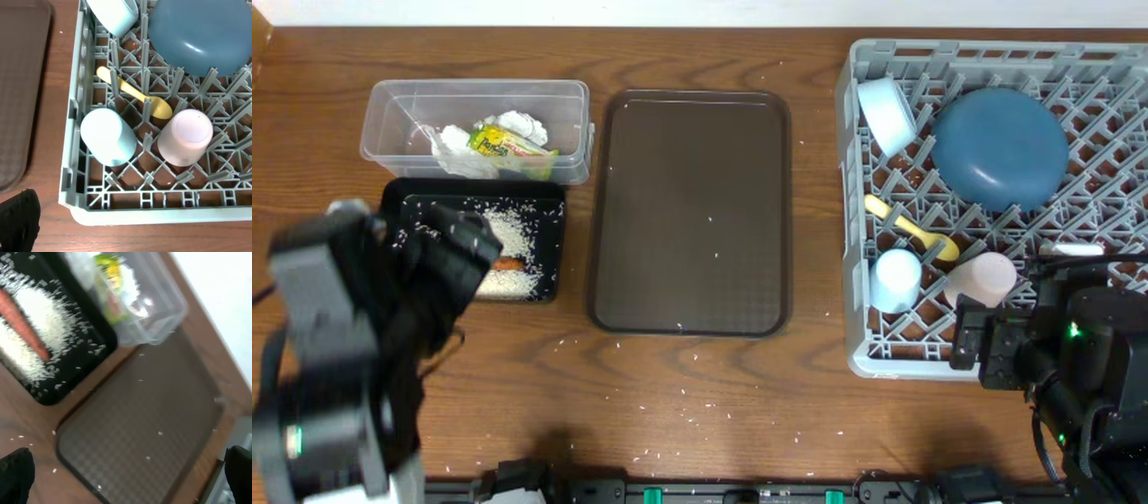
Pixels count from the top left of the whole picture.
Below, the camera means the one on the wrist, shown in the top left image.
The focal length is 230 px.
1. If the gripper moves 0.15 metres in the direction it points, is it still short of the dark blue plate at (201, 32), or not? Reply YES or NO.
YES
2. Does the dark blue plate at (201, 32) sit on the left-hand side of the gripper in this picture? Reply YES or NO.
NO
